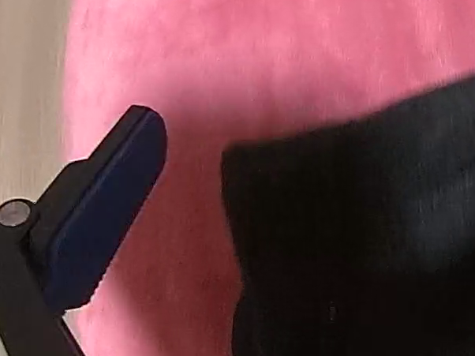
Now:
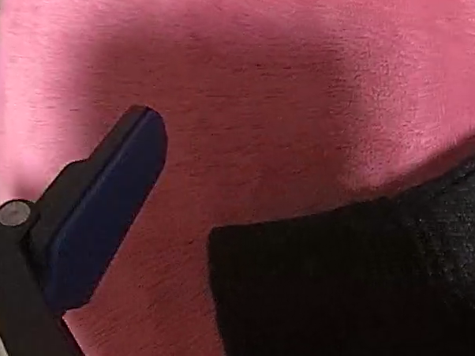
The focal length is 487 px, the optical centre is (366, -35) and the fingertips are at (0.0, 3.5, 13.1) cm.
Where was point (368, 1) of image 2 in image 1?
out of view
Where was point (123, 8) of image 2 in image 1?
[169, 7]
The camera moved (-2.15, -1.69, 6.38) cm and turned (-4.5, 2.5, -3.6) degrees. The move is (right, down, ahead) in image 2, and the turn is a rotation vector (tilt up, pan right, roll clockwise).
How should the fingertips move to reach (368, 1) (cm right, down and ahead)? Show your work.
Match in image 1: out of view, so can't triangulate
Estimated depth ≈ 14.3 cm
Right of the camera = (x - centre x) × depth / focal length = (368 - 366) × 14.3 / 487 = 0.1 cm
Down from the camera = (y - centre y) × depth / focal length = (1 - (-35)) × 14.3 / 487 = 1.1 cm
Offset = (right, down, depth) - fingertips = (0.1, 1.1, 14.3) - (0.0, 3.5, 13.1) = (0.1, -2.4, 1.2) cm
Between the fingers? no
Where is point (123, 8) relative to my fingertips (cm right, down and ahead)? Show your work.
Match in image 1: (169, 7)
Lens distortion: significant, but it mostly cancels in the depth
With the camera's turn undone = (169, 7) rotated by (4.5, -2.5, 3.6) degrees = (143, -44)
Disparity in y = -44 - 8 = -52 px
Pixels from centre = -44 - (-35) = -9 px
Depth = (focal length × move down - pixels from centre × move ahead) / disparity = (487 × (-1.69) - (-9) × 6.38) / (-52) = (-823.03 - (-57.42)) / (-52) = -765.61 / (-52) = 14.7 cm
Right of the camera ≈ -8.1 cm
Down from the camera ≈ 1.4 cm
Offset = (right, down, depth) - fingertips = (-8.1, 1.4, 14.7) - (0.0, 3.5, 13.1) = (-8.1, -2.1, 1.6) cm
Between the fingers? no
